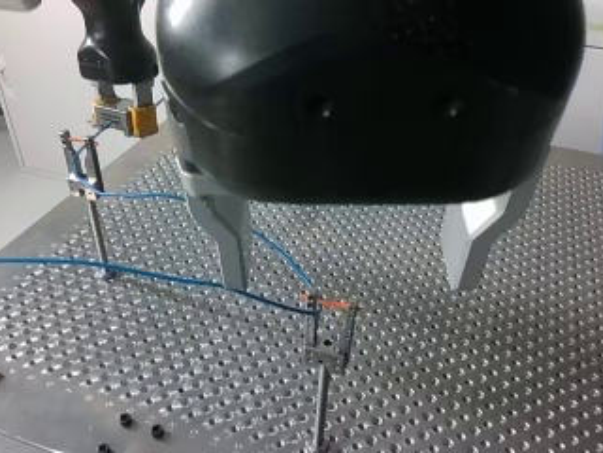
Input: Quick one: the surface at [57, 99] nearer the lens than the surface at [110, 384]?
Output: no
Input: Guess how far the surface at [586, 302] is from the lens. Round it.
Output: I'd say 62 cm.
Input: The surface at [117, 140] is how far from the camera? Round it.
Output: I'd say 184 cm.
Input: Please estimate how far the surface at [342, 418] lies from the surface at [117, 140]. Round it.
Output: Straight line: 155 cm.
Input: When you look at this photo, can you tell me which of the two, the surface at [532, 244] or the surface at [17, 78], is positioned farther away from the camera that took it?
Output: The surface at [17, 78] sits farther back.
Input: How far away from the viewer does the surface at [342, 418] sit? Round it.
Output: Close to 49 cm.
